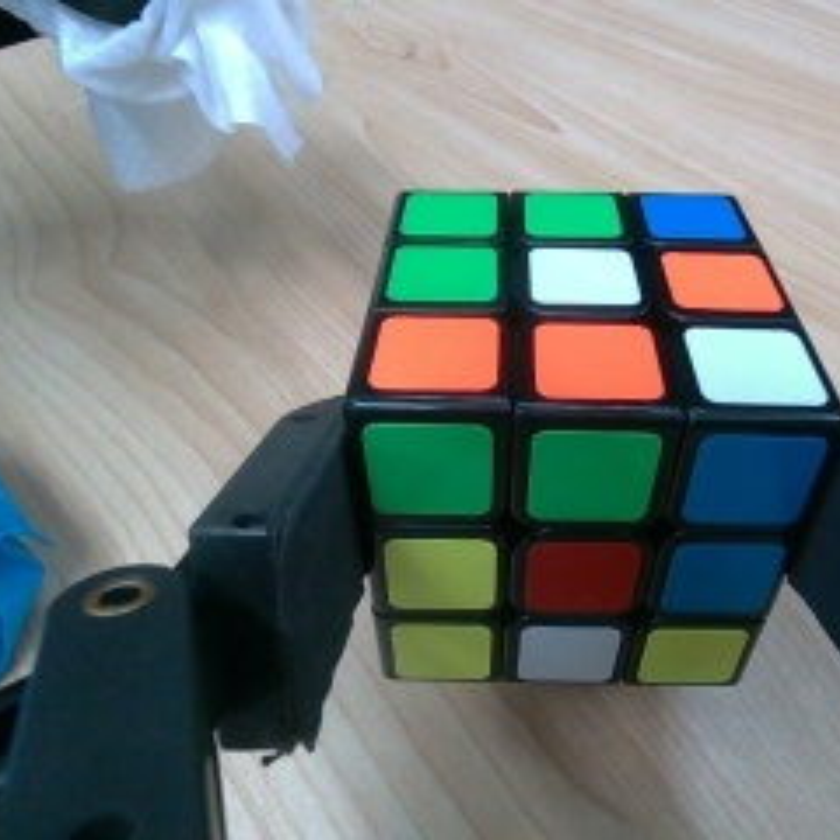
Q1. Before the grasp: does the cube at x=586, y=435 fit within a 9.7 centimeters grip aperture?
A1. yes

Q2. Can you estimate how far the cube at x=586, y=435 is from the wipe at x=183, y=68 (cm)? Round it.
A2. 13

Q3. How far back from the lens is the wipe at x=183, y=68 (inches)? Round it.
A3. 6

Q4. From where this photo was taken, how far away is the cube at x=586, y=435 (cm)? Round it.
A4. 8

